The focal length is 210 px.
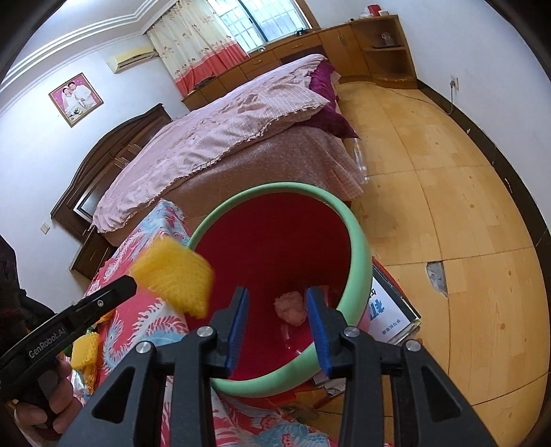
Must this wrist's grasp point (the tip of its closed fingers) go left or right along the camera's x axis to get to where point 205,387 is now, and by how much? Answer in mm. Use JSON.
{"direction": "left", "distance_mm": 24}

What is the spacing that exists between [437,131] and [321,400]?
1498mm

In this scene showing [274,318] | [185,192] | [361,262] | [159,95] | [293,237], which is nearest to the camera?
[361,262]

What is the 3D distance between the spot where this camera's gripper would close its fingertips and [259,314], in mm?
276

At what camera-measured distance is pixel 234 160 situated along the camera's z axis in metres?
0.630

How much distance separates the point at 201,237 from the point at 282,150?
0.397 meters

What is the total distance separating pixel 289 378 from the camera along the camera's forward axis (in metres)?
0.121

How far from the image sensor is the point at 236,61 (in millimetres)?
2189

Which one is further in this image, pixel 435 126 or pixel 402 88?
pixel 402 88

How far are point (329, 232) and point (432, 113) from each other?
1.579 meters

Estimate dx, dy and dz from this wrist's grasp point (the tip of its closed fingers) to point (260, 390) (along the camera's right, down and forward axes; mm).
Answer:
(-13, 74, -5)

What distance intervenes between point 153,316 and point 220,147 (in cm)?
60.6

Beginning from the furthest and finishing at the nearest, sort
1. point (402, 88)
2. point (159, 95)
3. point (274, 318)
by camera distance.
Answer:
1. point (159, 95)
2. point (402, 88)
3. point (274, 318)

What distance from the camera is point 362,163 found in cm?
100.5

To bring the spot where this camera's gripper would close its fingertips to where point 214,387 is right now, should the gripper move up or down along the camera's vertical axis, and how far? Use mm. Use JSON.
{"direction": "down", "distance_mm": 87}

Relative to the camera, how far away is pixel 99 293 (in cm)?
11.2

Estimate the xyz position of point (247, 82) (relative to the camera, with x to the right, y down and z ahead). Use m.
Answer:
(-0.405, -2.166, 2.312)

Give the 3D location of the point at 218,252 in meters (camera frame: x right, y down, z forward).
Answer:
(-0.087, 0.020, 0.311)

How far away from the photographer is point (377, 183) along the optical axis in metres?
0.883

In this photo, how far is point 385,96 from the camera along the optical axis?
140.4 centimetres

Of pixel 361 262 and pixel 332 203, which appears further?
pixel 332 203

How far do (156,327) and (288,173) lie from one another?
540mm

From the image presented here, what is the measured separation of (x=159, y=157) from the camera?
4.359ft

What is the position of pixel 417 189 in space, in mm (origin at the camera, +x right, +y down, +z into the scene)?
(616, -215, 759)

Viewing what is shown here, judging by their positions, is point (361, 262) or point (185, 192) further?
point (185, 192)

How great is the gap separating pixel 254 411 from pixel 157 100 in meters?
3.493

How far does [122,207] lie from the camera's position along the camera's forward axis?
3.564ft
